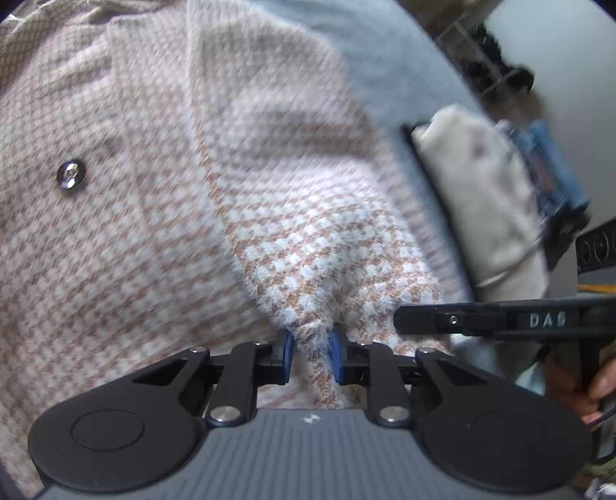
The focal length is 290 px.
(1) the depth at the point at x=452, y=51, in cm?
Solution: 117.6 cm
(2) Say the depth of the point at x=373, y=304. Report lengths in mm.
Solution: 185 mm
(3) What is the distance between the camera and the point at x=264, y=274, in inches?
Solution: 6.7 in
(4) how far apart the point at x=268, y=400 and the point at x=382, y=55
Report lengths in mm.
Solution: 549 mm
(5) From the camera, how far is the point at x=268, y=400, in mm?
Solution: 180 mm
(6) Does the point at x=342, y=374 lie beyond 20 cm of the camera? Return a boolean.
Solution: False
